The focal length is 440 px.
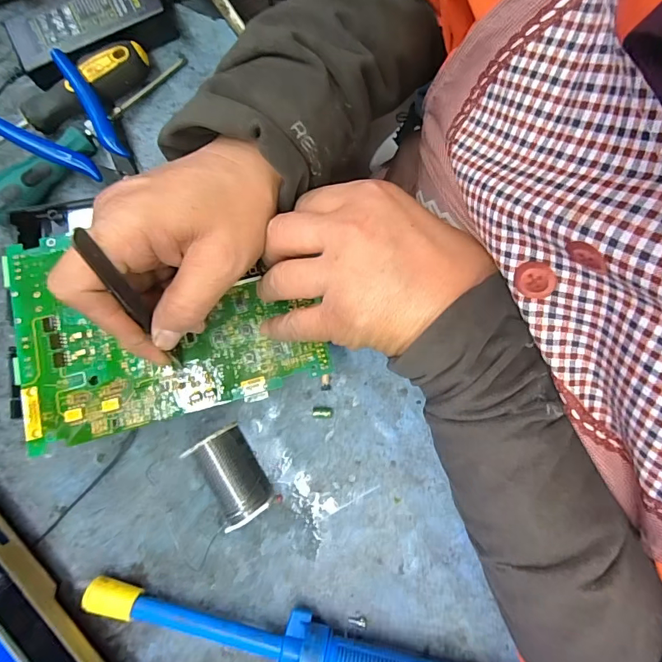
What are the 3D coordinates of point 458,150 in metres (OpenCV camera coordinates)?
(0.064, -0.090, 0.210)

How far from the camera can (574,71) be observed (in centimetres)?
16.6

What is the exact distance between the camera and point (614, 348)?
6.80 inches

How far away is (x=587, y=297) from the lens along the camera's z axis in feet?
0.564

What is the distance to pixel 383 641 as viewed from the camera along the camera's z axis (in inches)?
12.27

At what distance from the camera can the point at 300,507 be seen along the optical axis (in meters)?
0.329

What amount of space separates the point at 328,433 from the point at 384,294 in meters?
0.158

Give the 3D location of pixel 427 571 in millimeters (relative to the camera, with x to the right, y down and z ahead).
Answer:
(68, 168, 317)

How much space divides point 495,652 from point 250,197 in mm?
338

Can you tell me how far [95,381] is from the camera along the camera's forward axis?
11.22 inches

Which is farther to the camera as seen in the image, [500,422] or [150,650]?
[150,650]

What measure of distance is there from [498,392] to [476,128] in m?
0.128

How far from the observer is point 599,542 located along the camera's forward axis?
0.682 feet

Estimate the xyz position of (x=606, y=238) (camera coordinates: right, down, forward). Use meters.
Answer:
(0.094, -0.032, 0.144)

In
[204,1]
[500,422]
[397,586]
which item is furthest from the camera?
[204,1]

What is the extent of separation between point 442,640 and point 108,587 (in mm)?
229

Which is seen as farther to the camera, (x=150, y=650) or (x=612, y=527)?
(x=150, y=650)

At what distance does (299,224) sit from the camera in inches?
9.00

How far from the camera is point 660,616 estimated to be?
0.203 metres

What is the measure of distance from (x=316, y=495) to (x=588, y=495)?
18.4cm

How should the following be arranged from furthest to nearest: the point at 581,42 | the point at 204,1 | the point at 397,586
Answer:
the point at 204,1 → the point at 397,586 → the point at 581,42

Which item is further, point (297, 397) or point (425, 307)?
point (297, 397)

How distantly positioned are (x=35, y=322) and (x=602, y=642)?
1.174ft
